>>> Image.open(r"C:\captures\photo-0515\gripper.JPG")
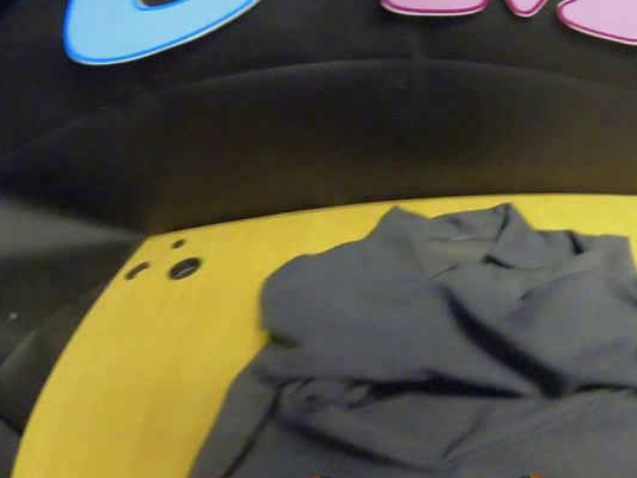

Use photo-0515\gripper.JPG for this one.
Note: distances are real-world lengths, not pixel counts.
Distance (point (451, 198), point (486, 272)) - 22.8 centimeters
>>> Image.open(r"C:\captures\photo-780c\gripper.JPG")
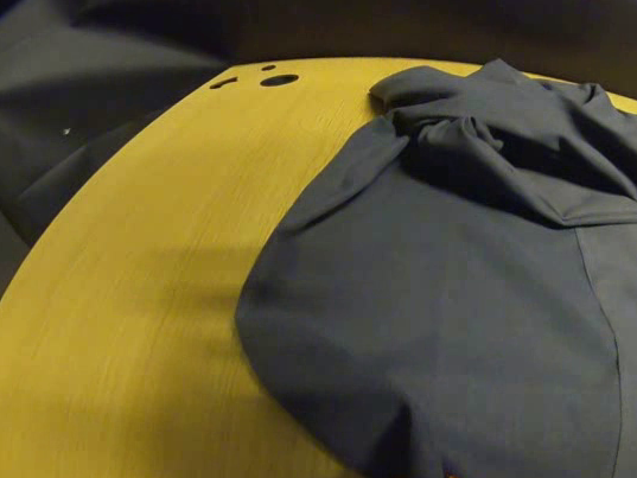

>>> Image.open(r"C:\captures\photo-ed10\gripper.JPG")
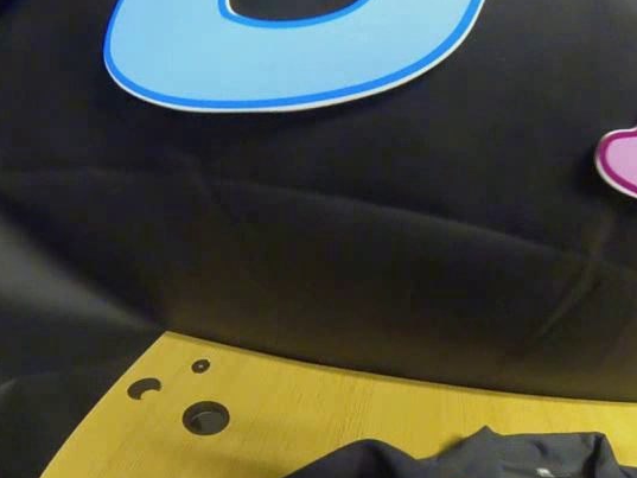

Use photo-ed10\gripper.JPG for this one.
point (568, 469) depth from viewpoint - 25.4 centimeters
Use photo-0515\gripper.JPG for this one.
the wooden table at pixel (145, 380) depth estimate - 34.0 centimeters
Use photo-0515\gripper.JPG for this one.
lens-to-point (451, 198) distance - 56.8 centimeters
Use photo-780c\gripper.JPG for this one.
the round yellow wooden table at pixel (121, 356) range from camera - 19.5 centimeters
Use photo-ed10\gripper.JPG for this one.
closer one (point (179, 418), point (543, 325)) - point (543, 325)
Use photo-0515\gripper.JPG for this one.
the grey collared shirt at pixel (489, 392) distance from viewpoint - 22.6 centimeters
